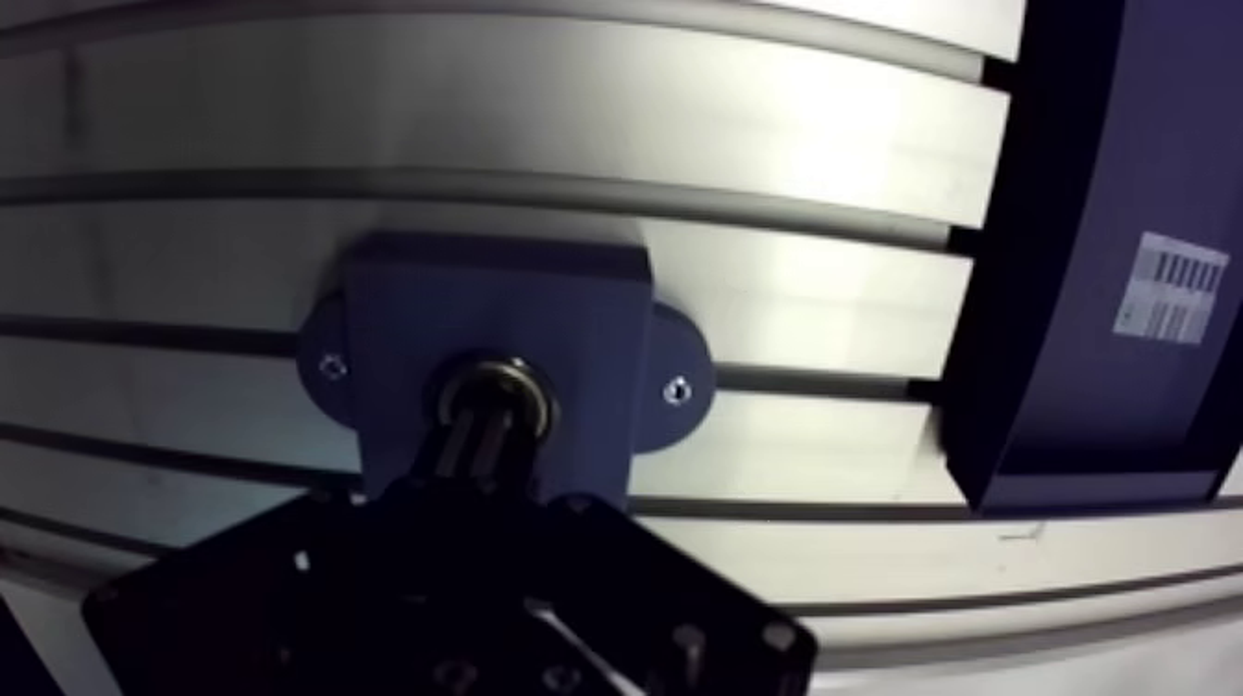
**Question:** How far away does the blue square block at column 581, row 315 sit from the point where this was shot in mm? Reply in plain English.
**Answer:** Somewhere near 167 mm.

